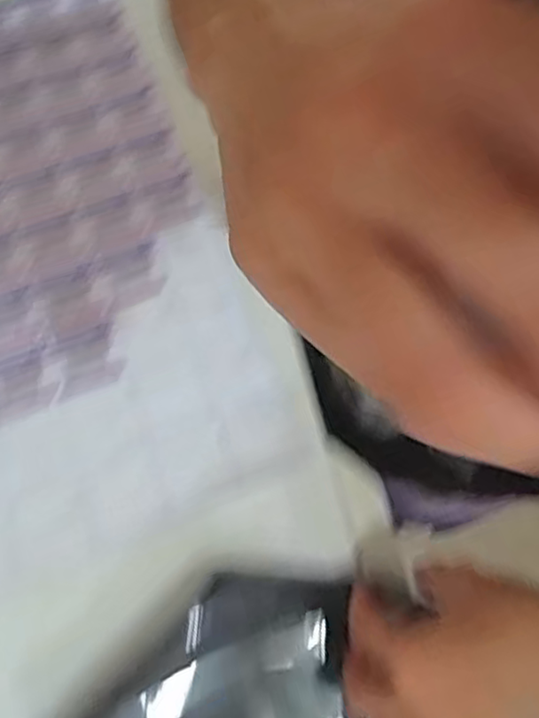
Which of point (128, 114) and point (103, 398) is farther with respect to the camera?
point (128, 114)

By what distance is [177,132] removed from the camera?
54.5 cm

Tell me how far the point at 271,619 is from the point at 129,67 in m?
0.49

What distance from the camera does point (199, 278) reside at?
517 mm

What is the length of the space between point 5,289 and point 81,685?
281 mm

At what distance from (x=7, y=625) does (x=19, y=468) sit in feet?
0.31

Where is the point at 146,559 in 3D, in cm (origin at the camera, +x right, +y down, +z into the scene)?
(-8.7, 12.6, 46.3)

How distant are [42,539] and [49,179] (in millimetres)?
296

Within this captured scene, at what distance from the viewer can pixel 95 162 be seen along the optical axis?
0.53 m

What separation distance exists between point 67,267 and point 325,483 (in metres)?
0.27

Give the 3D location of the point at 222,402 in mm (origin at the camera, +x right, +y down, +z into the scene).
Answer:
(-39, 26, 497)

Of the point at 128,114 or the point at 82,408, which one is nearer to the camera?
the point at 82,408

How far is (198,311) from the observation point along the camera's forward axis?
0.51m

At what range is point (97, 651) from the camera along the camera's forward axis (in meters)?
0.45

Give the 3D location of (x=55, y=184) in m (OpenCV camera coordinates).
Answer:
(-0.198, -0.162, 0.528)

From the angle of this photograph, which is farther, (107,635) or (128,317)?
(128,317)

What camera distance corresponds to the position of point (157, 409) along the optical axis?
1.618 feet

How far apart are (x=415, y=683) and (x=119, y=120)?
47.5 centimetres

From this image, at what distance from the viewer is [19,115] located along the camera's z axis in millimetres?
539

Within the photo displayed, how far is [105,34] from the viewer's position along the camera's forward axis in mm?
564

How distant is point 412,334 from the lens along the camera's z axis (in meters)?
0.12
